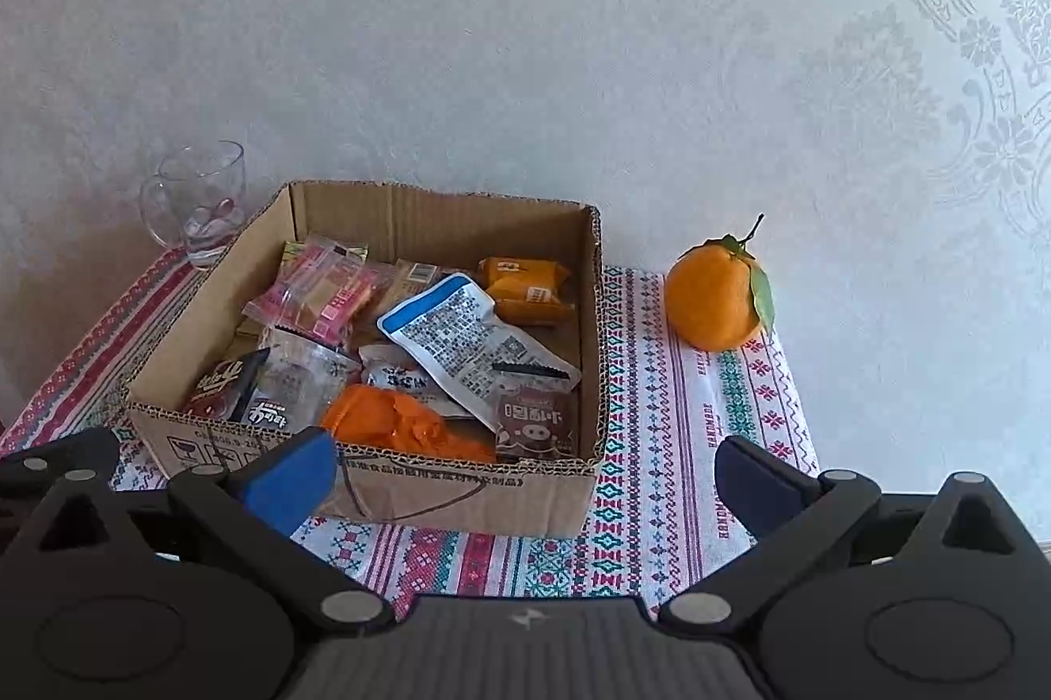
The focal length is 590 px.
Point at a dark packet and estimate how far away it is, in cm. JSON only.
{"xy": [219, 397], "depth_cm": 30.0}
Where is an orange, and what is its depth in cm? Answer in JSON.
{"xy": [716, 287], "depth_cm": 41.4}
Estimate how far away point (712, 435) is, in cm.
37.3
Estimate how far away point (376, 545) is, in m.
0.285
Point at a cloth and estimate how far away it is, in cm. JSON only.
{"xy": [659, 530], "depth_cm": 31.0}
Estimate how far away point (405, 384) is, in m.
0.344
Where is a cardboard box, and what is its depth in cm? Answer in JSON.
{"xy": [527, 497], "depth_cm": 26.4}
